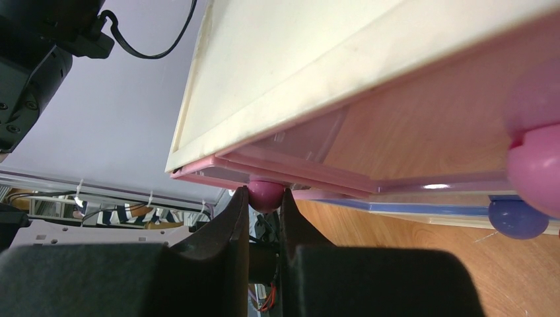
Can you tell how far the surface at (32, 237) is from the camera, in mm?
311 millimetres
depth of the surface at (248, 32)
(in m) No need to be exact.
0.10 metres
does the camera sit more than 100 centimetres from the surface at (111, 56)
no
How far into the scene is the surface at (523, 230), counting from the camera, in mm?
109 millimetres
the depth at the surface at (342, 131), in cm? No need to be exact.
6 centimetres
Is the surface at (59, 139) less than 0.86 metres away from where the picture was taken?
yes
